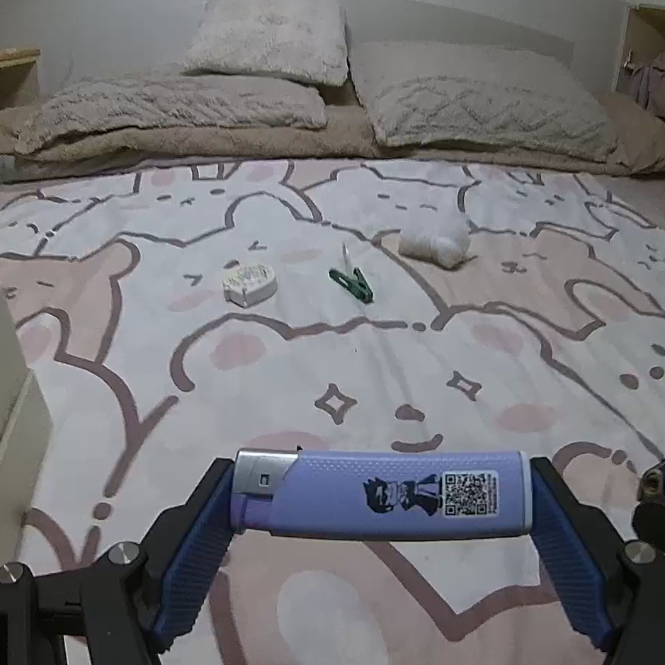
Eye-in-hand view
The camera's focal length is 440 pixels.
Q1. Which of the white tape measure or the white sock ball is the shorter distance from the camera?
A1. The white tape measure

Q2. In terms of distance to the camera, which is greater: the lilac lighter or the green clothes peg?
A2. The green clothes peg

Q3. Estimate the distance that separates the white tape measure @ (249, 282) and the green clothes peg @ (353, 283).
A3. 97 mm

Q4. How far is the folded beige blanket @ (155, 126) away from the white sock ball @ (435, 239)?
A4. 630 mm

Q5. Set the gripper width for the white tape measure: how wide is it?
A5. 50 mm

